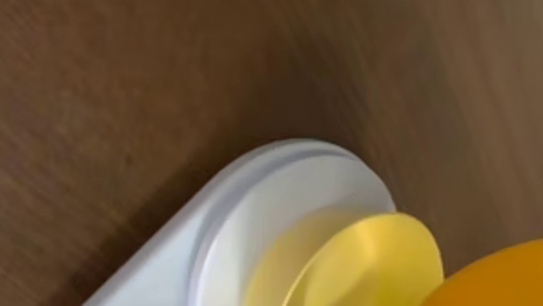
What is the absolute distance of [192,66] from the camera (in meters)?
0.317

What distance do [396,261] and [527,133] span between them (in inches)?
9.60

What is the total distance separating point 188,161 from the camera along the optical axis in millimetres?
326

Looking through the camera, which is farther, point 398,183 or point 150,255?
point 398,183

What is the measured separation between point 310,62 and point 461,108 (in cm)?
15.5

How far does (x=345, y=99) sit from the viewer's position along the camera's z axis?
1.243 ft

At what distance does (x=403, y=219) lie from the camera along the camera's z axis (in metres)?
0.304

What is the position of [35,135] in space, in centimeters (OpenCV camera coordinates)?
(-9.9, -0.7, 28.2)

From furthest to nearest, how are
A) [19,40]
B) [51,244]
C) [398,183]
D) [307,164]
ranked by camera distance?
[398,183], [307,164], [51,244], [19,40]

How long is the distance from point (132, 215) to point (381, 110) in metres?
0.178

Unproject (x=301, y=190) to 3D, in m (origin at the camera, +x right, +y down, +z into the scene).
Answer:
(0.018, 0.020, 0.323)

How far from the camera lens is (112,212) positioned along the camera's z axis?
30.8 cm

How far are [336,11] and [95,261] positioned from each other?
193 millimetres

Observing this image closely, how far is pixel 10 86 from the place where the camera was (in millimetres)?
274

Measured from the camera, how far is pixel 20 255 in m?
0.289

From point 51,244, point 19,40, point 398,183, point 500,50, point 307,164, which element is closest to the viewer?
point 19,40

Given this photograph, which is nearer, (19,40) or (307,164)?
(19,40)

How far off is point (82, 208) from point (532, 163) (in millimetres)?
405

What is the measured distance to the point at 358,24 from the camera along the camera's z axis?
1.223 feet

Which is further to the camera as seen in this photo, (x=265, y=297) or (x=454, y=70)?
(x=454, y=70)

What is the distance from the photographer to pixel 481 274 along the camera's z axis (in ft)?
0.291

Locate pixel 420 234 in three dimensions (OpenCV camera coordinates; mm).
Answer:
(82, 44, 316)

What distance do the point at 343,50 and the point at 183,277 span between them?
166 millimetres
